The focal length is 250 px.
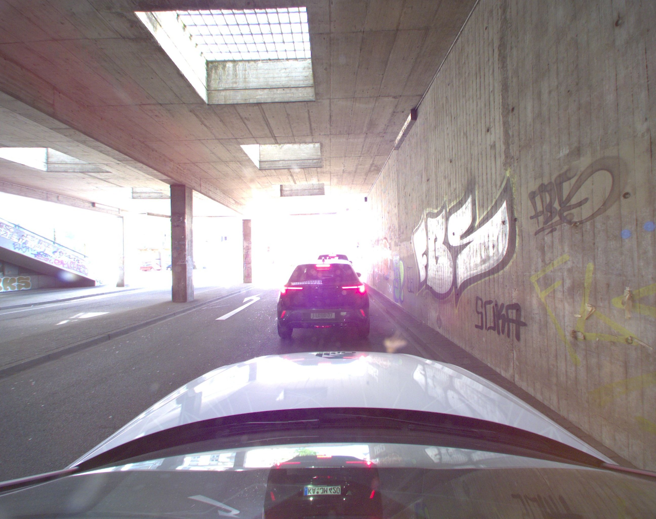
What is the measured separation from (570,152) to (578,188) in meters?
0.33

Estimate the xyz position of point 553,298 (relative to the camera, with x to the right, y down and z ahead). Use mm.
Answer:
(2039, 370, 2269)

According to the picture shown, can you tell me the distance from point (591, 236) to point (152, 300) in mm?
12245

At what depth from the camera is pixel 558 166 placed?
7.18ft

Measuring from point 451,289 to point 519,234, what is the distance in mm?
1721

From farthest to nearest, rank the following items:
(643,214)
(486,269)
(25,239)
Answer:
(25,239) → (486,269) → (643,214)

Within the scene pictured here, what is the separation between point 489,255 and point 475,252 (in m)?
0.32

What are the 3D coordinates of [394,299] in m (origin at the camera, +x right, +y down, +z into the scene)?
(2.03, 1.33, 8.04)

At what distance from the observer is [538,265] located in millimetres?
2427

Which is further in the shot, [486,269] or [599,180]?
[486,269]

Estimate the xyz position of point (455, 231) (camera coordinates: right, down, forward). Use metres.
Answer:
(2.02, -0.43, 4.03)

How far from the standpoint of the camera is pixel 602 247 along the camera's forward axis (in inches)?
73.2

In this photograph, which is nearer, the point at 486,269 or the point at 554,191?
the point at 554,191

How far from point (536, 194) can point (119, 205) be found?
18886 millimetres

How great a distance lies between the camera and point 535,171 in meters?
2.44

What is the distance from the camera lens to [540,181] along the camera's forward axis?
2396mm

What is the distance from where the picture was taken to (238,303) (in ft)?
28.3

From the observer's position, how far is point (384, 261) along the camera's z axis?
9579 mm

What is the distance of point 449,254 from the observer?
425 centimetres

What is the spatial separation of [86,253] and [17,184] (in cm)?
790

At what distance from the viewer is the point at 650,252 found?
159 cm

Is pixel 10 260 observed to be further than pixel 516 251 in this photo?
Yes

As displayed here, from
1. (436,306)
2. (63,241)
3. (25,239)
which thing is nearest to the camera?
(436,306)
